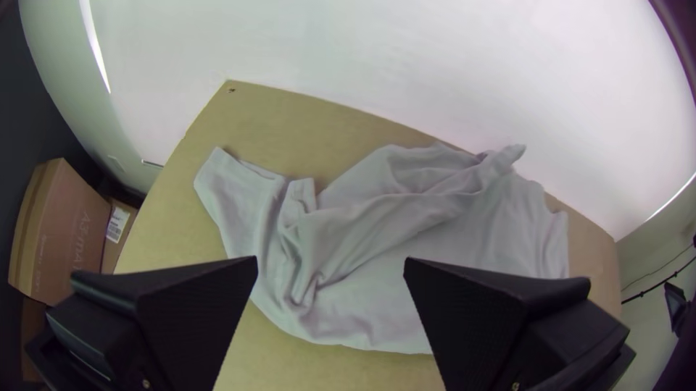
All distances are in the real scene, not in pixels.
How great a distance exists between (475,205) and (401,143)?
140 millimetres

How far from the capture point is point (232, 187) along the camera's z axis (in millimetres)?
272

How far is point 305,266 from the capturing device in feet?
0.72

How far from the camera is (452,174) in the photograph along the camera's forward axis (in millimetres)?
322

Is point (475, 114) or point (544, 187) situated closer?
point (475, 114)

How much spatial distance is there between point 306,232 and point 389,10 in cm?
28.4

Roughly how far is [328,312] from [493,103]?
37.5cm

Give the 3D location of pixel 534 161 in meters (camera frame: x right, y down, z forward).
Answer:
(0.401, -0.073, 0.373)

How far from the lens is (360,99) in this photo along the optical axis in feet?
1.22

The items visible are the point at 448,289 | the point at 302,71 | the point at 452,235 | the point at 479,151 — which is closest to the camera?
the point at 448,289

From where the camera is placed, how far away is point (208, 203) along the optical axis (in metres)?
0.26

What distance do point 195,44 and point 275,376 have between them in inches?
18.81

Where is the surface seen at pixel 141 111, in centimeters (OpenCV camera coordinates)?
(-48.2, -21.9, 46.8)

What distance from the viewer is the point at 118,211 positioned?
2.609 feet

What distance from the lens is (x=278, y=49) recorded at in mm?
318

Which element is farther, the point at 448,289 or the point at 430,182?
the point at 430,182

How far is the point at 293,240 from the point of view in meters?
0.23

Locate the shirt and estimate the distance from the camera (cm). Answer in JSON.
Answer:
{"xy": [391, 239], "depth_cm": 25.4}
